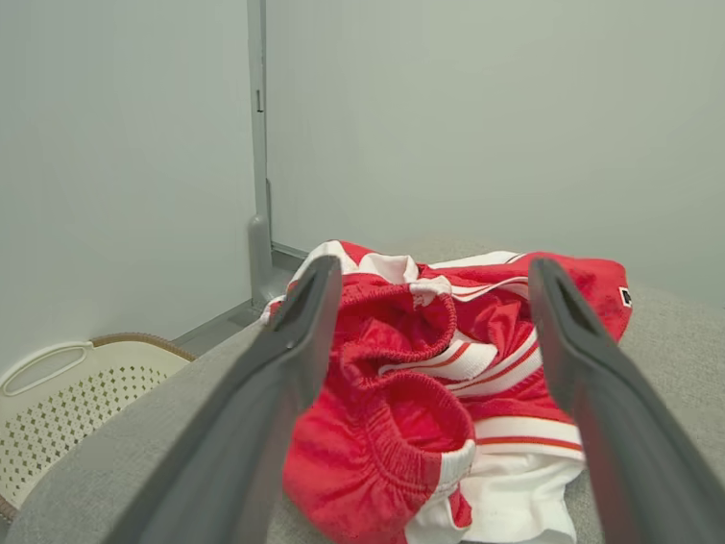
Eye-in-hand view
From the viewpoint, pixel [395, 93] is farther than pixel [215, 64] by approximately 0.194 meters.
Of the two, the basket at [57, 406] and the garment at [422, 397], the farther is the basket.
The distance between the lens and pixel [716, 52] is 0.584 meters.
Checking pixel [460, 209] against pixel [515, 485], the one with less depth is pixel [515, 485].
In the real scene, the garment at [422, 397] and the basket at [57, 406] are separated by 0.595 meters, point to point.
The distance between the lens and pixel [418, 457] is 0.197 meters.
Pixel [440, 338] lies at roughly 0.250 meters from the camera.
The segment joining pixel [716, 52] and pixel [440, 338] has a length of 0.662 meters.
